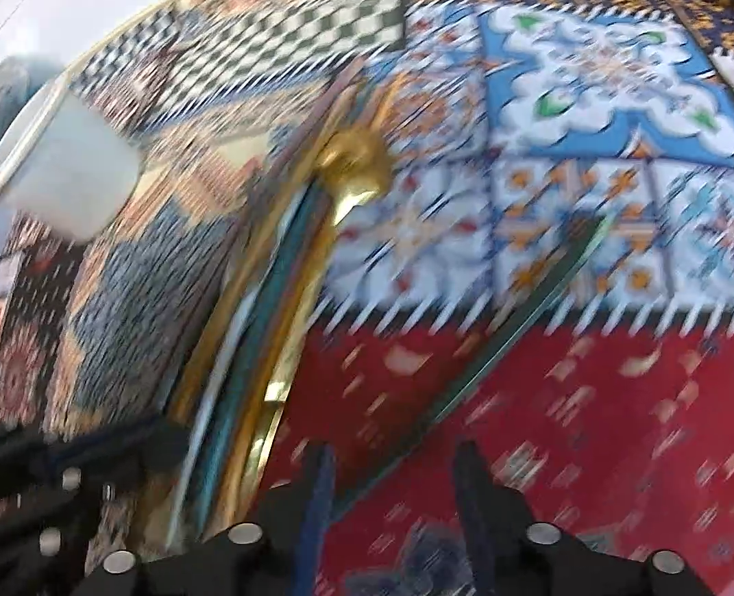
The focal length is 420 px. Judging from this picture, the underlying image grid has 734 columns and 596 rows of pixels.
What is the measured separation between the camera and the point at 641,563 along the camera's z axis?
0.059 m

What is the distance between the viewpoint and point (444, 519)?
121mm

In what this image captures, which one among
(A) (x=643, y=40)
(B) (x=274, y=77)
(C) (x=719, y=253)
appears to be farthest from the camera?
(B) (x=274, y=77)

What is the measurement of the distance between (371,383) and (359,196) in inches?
3.13

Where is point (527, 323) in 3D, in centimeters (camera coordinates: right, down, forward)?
(5.4, 0.8, 13.5)

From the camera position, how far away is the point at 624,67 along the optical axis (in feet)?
0.527

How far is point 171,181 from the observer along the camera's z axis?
0.231 m

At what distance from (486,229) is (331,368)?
7.8 cm

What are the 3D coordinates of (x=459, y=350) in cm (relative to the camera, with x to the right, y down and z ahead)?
(3.1, 1.7, 14.0)

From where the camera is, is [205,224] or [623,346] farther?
[205,224]

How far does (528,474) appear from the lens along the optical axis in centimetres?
11.8

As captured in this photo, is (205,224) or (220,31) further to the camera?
(220,31)

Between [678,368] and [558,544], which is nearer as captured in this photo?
[558,544]

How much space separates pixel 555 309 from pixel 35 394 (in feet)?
1.018

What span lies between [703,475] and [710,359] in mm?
40

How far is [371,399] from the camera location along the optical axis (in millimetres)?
144

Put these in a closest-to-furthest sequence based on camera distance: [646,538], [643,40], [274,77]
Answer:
[646,538]
[643,40]
[274,77]

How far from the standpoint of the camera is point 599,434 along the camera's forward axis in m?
0.114

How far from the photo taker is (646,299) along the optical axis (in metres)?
0.124

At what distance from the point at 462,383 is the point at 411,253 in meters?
0.054

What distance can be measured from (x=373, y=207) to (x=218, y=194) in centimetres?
9.1

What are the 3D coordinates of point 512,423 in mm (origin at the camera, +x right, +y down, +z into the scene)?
(47, 39, 125)

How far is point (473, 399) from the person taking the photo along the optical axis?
0.132 metres
